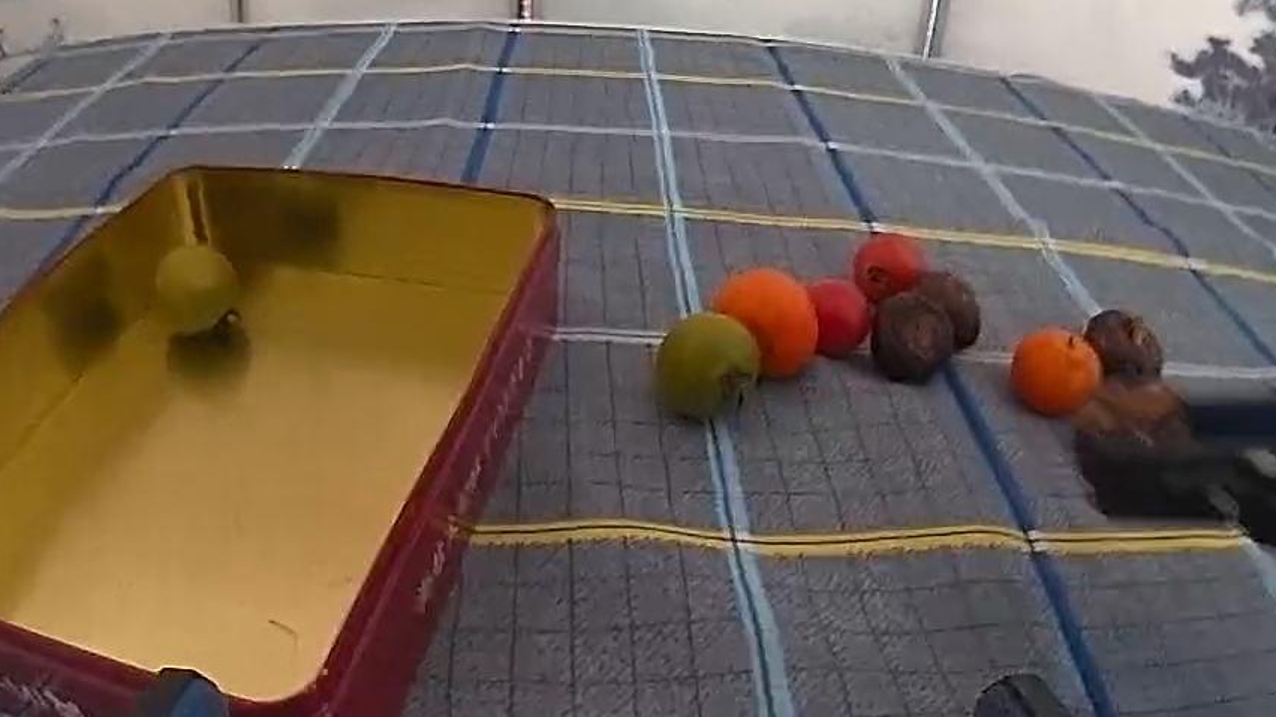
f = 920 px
The distance between the lens and the red tin is 0.225m.
To grasp the green fruit, the gripper must open about 0.039m.
The distance from the camera to the checked tablecloth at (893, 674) is 0.241m.
